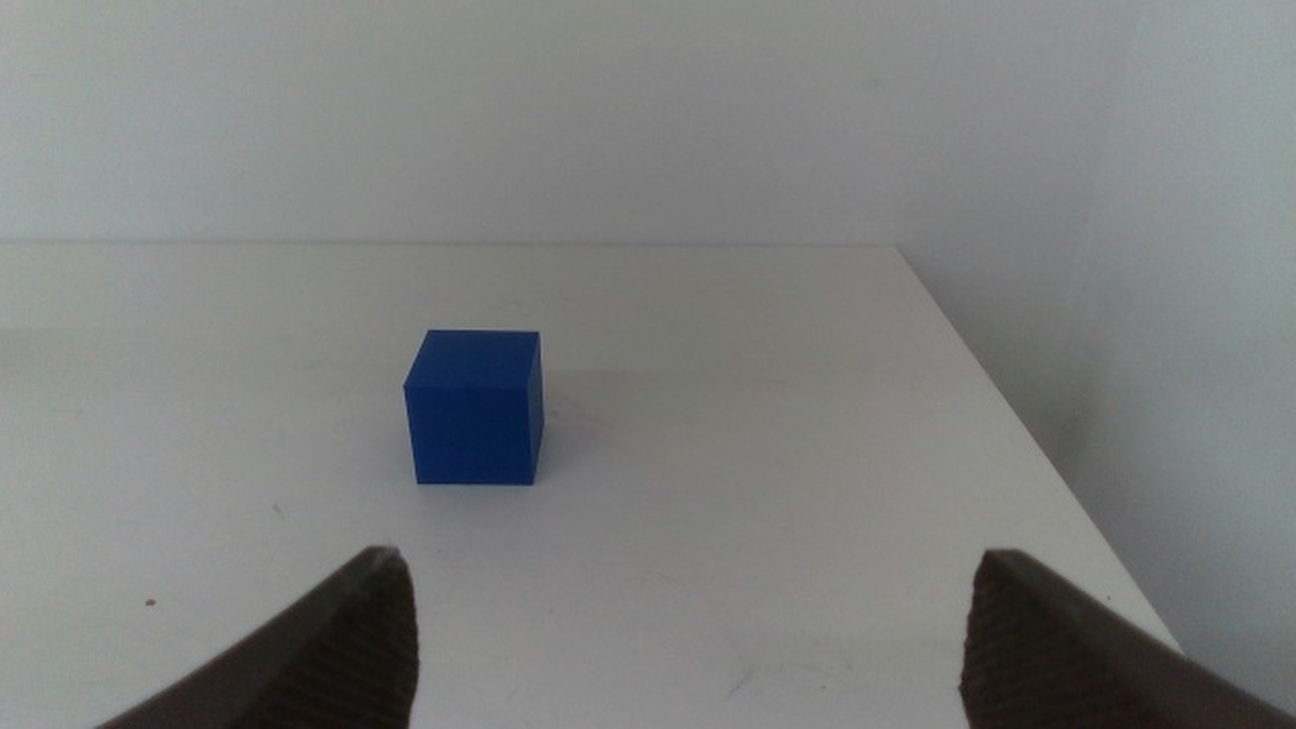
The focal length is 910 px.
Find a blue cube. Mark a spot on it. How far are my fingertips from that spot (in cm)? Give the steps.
Where the fingertips would meet: at (699, 606), depth ≈ 11.9 cm
Blue cube: at (474, 385), depth ≈ 38.2 cm
Forward = object depth − fingertip depth = 38.2 − 11.9 = 26.3 cm
Right of the fingertips ≈ -7.9 cm
Down from the fingertips ≈ -2.2 cm
Straight-line distance = √(forward² + right² + down²) = √(26.3² + (-7.9)² + (-2.2)²) = 27.5 cm
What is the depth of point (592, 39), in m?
0.599
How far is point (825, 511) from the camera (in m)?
0.399
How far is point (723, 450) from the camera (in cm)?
43.8
